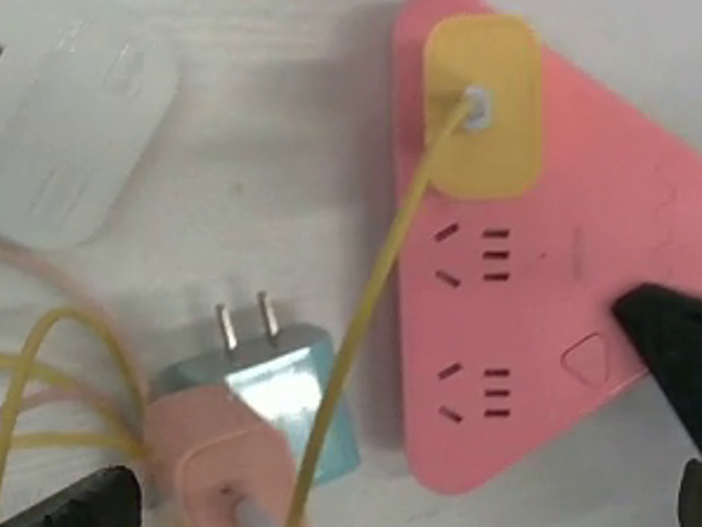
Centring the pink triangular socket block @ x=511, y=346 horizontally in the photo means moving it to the left.
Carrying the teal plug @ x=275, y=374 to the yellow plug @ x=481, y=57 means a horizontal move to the right in the frame.
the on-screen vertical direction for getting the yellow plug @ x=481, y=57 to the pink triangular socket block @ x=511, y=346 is down
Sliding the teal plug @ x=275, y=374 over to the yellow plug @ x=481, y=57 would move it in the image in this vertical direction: up.
